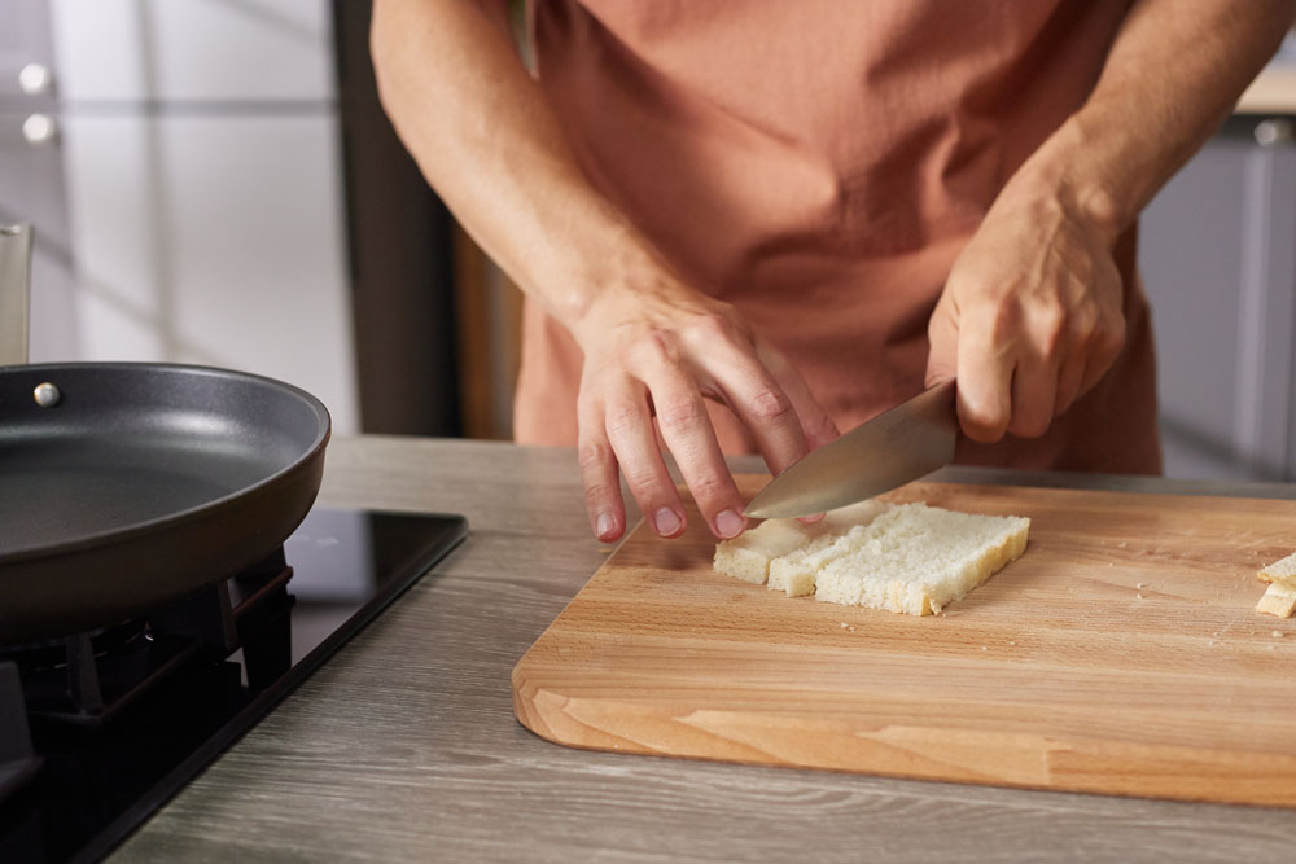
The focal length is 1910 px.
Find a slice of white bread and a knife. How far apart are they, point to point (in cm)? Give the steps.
Slice of white bread: pixel (879, 556), depth ≈ 71.4 cm
Knife: pixel (867, 459), depth ≈ 75.3 cm
Offset in the image plane ≈ 3.6 cm
Depth offset = 75.3 − 71.4 = 3.9 cm
Total distance = √(offset in the image plane² + depth offset²) = √(3.6² + 3.9²) = 5.3 cm
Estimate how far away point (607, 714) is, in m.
0.62
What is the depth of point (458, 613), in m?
0.71
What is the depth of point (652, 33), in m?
0.94
